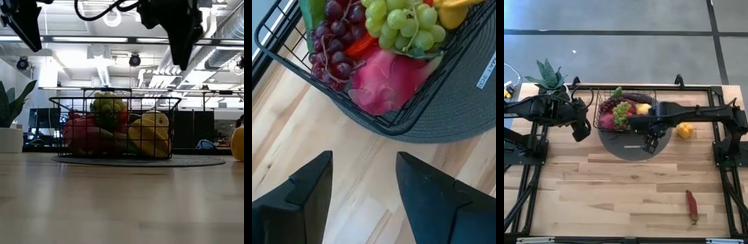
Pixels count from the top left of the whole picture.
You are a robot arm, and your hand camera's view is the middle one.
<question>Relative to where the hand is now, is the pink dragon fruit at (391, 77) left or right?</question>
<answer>Right</answer>
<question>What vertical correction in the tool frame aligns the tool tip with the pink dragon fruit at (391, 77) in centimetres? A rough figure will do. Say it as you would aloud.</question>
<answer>Up two centimetres</answer>
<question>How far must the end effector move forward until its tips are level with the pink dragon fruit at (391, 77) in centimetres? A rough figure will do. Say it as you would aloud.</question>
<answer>Seventeen centimetres</answer>
